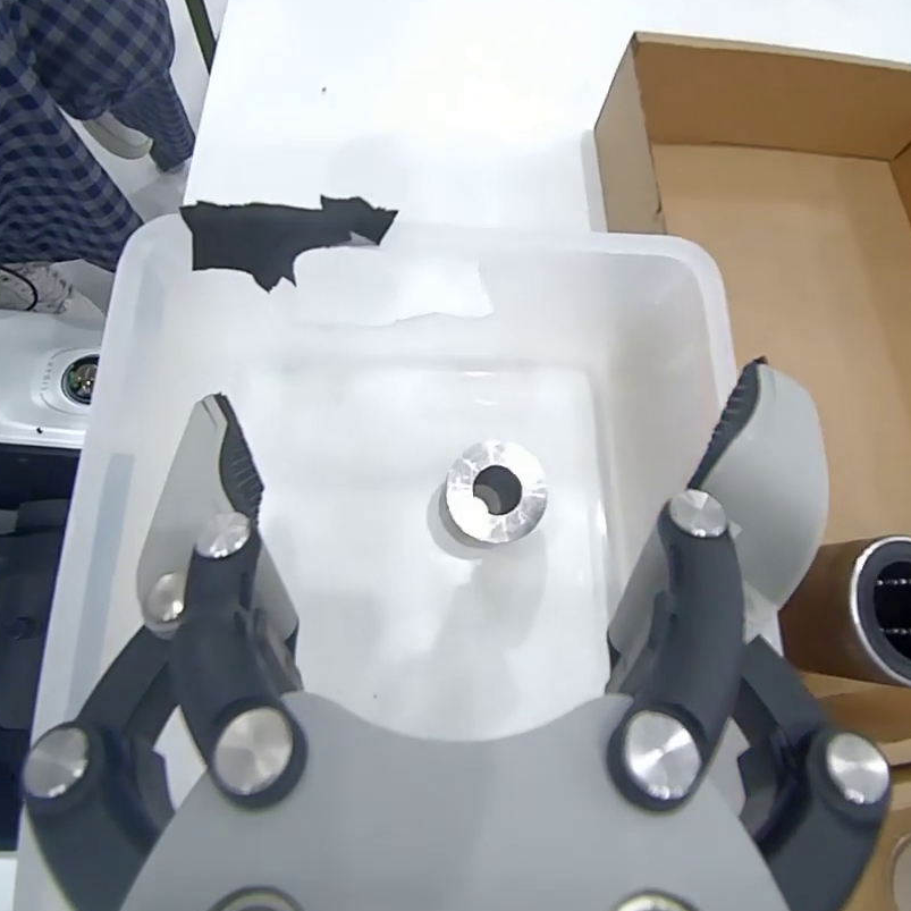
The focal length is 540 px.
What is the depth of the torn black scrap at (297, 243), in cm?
18.0
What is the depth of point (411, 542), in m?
0.238
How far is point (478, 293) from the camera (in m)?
0.210
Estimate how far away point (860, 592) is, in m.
0.178
